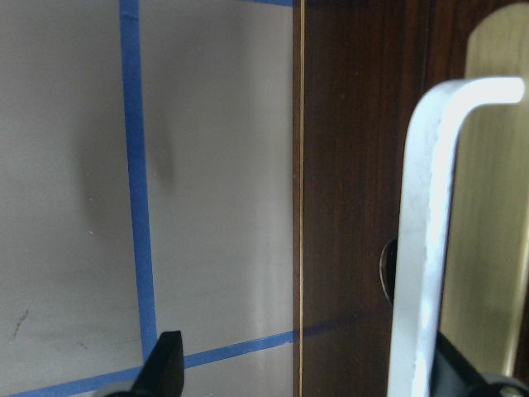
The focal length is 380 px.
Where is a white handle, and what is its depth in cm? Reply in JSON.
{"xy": [441, 111], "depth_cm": 10.6}
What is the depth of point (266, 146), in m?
0.257
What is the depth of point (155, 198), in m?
0.235
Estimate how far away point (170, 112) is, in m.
0.228
